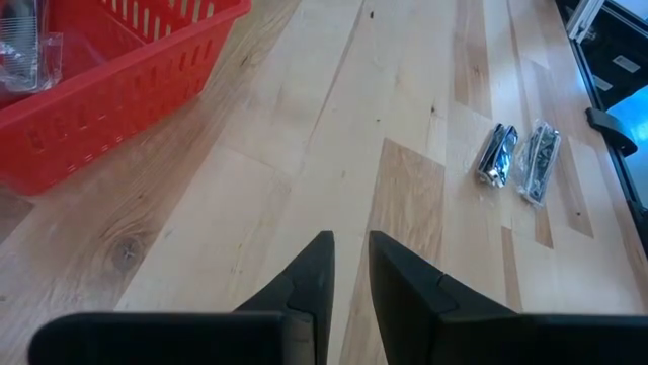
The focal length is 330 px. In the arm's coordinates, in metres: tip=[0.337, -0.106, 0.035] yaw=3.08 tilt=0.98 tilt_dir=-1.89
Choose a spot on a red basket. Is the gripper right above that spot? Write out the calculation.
Red basket: pixel (111, 94)
Where the gripper would land: (311, 282)
Error right in the picture ≈ -0.084 m
Error up in the picture ≈ 0.038 m
Picture right, in the arm's axes = (cos(yaw), sin(yaw)) = (cos(3.08), sin(3.08)) = (-0.998, 0.062)
Picture up, in the arm's axes = (-sin(yaw), cos(yaw)) = (-0.062, -0.998)
Move = error right * picture right + error up * picture up = -0.084 * (-0.998, 0.062) + 0.038 * (-0.062, -0.998) = (0.081, -0.043) m
Goal = tip + move = (0.337, -0.106) + (0.081, -0.043) = (0.418, -0.149) m
Length of the move = sqrt(0.081^2 + (-0.043)^2) = 0.092 m
Lined up (within 0.02 m)? 0.092 >= 0.02, so no
